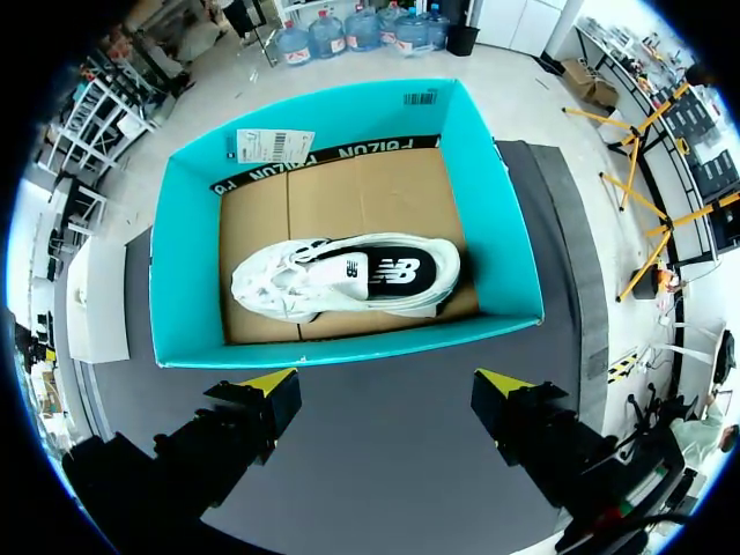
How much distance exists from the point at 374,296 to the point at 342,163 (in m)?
0.225

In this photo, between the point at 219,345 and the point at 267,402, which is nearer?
the point at 267,402

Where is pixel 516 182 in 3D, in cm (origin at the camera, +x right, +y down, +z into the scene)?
(22.2, -17.7, 35.0)

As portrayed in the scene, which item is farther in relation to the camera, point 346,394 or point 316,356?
point 346,394

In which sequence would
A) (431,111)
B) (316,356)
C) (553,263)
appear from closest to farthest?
(316,356), (431,111), (553,263)

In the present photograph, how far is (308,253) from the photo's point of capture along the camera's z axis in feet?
0.809

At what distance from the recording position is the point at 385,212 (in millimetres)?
340

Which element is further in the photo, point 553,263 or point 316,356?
point 553,263

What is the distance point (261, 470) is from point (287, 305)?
13.21 inches

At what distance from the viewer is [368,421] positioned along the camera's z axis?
31.2 cm

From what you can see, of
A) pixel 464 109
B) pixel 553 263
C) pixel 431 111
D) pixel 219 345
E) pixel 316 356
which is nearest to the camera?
pixel 316 356

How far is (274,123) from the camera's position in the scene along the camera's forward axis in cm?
23.2

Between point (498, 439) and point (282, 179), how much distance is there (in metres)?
0.421

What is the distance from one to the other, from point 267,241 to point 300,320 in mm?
137

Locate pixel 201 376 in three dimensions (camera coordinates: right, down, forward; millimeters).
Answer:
(-335, 166, 321)

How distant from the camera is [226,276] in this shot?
1.094 ft

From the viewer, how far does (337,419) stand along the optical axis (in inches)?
12.32

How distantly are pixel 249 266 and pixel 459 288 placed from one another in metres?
0.281

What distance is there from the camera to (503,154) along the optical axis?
0.357 m

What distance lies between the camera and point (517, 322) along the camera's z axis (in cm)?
18.1

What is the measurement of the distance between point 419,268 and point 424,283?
0.061ft

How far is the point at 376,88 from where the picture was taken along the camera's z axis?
212mm

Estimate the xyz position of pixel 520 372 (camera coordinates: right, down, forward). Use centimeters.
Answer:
(20.4, 13.5, 31.4)
